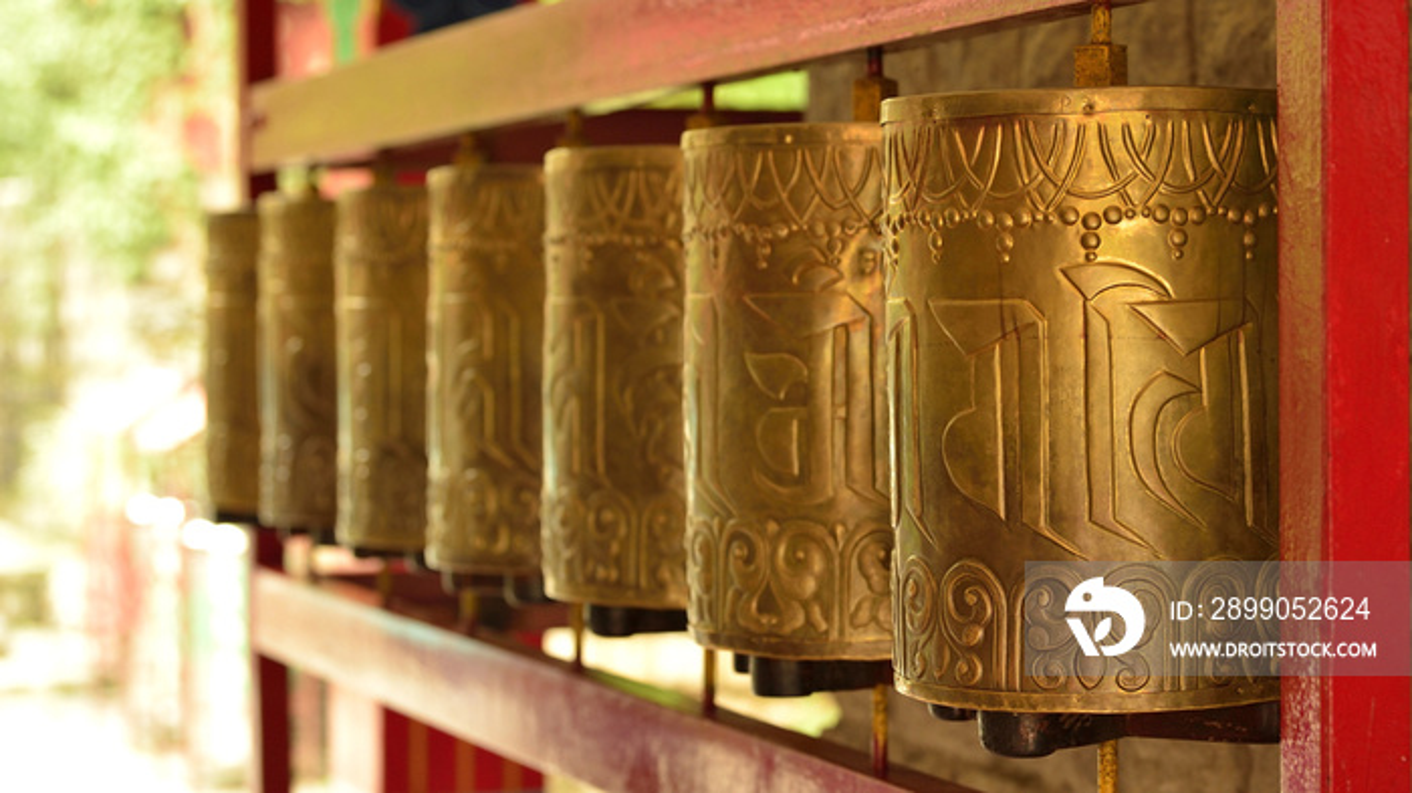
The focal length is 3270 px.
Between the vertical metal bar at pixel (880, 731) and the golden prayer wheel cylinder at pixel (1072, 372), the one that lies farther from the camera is the vertical metal bar.
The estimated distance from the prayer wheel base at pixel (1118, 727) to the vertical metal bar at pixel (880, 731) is 29 cm.
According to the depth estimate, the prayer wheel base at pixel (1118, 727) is 197 cm from the camera.
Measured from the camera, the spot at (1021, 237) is 191 cm away.
